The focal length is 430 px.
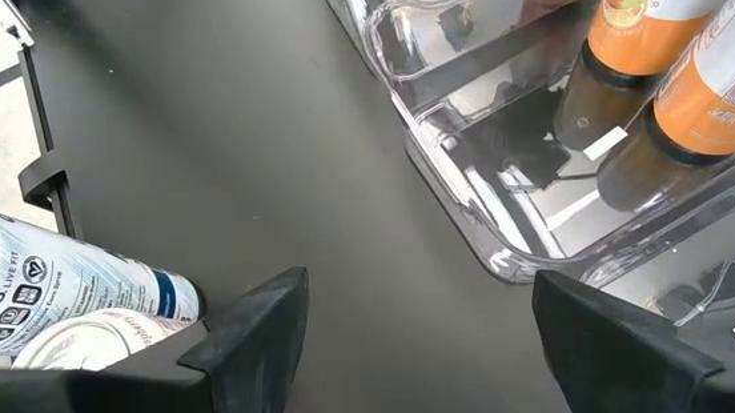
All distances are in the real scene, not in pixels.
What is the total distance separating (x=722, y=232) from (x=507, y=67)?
0.605 ft

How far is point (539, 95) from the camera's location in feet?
1.054

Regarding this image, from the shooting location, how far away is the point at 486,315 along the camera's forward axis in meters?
0.275

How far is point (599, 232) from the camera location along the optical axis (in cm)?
27.9

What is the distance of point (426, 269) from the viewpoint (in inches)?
11.48

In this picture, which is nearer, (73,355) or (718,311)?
(73,355)

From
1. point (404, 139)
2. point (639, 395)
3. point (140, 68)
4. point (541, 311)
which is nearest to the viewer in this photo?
point (639, 395)

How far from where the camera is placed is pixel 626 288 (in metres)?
0.261

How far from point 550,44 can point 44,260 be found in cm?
35.2

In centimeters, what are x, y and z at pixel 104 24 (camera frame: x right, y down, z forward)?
(-26.1, -18.1, 43.6)

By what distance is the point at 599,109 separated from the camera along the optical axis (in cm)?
30.8

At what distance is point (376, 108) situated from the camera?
1.127 ft

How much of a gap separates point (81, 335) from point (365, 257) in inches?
6.64

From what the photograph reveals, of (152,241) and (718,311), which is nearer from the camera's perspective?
(718,311)

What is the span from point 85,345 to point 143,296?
0.065 metres

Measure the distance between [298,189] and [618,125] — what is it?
238mm

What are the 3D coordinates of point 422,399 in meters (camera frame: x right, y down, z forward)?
(0.034, 0.119, 0.265)

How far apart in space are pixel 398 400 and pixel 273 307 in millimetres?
216

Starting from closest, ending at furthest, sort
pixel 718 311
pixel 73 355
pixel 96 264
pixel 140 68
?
pixel 73 355, pixel 96 264, pixel 718 311, pixel 140 68

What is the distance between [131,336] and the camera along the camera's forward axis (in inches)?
7.23

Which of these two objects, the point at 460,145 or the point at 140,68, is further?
the point at 140,68

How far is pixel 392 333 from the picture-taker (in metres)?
0.282

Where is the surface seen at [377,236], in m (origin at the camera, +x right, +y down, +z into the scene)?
(0.007, 0.021, 0.306)
